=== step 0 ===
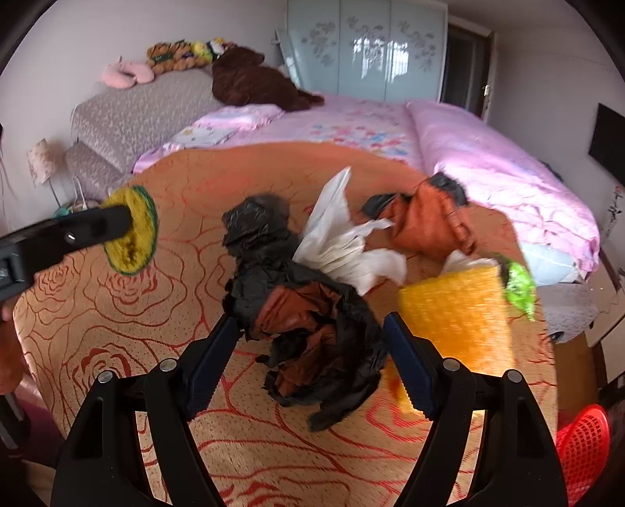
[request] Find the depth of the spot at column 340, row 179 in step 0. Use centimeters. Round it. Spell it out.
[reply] Sixteen centimetres.
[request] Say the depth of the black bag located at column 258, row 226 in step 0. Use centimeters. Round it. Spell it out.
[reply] Fourteen centimetres.
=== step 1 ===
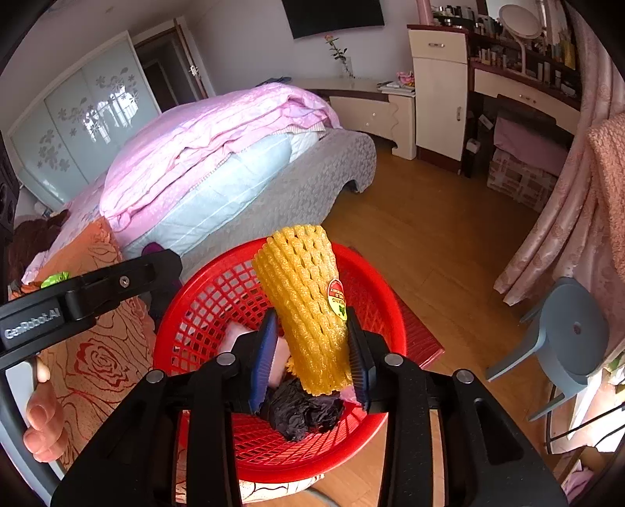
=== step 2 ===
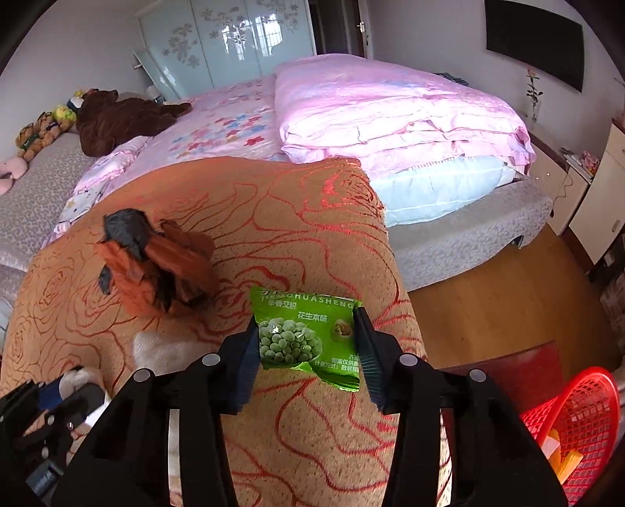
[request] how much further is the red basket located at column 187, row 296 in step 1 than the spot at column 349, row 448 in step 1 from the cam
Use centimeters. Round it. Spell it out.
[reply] Ten centimetres.
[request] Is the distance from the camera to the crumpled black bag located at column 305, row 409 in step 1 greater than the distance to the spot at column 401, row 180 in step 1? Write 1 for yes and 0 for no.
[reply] 0
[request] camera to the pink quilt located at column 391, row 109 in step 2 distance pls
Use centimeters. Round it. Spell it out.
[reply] Forty-five centimetres.
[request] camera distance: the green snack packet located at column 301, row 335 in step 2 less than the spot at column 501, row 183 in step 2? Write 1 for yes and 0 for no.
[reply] 1
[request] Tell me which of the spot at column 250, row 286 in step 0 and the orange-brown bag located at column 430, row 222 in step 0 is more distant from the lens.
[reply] The orange-brown bag located at column 430, row 222 in step 0.
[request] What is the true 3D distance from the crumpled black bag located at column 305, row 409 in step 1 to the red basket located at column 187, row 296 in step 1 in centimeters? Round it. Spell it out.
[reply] Sixteen centimetres.
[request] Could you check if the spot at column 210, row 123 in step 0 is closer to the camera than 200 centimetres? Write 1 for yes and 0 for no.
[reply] 1
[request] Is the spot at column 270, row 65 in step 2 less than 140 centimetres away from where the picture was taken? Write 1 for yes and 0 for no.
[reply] 0
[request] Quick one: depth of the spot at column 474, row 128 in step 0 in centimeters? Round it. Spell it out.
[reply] Eighty-three centimetres.
